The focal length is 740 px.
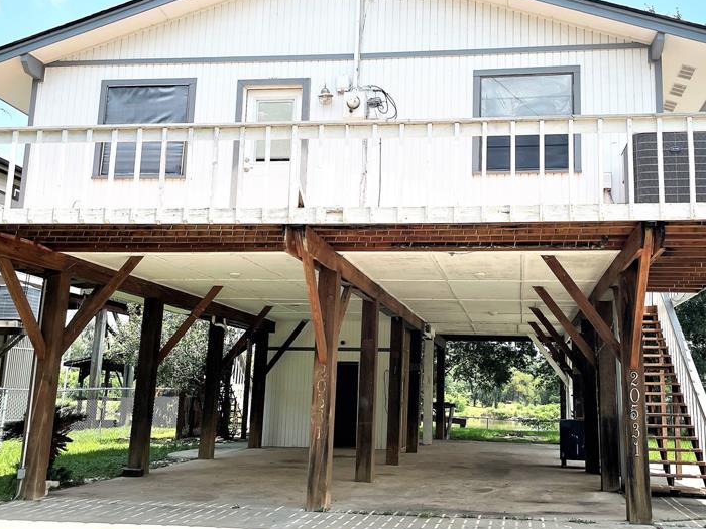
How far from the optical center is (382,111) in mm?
9363

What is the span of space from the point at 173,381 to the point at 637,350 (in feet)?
52.6

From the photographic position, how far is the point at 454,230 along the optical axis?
23.9ft

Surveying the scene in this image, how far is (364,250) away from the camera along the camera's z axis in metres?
8.19

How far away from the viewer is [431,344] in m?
19.7

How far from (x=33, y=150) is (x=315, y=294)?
4.18 m

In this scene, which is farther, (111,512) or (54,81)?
(54,81)

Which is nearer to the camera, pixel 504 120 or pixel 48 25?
pixel 504 120

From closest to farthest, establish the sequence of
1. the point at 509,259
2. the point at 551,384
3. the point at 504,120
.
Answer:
1. the point at 504,120
2. the point at 509,259
3. the point at 551,384

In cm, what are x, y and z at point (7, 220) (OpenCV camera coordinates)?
(-355, -46, 800)

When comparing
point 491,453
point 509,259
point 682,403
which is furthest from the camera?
point 491,453

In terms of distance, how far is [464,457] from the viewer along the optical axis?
1577 centimetres

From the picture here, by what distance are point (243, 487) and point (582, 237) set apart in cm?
607

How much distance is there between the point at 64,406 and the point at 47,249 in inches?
160

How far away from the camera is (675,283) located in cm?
955

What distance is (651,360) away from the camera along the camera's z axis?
11266 mm

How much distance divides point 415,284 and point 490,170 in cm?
281

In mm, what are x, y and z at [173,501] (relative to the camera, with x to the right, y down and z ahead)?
(-2166, 2887, 9325)

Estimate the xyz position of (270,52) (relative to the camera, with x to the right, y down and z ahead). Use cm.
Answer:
(-109, -284, 1004)

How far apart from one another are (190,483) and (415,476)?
3.57m

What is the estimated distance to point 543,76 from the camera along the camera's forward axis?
9.06 m

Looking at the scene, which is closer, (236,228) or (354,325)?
(236,228)

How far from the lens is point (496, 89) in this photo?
362 inches
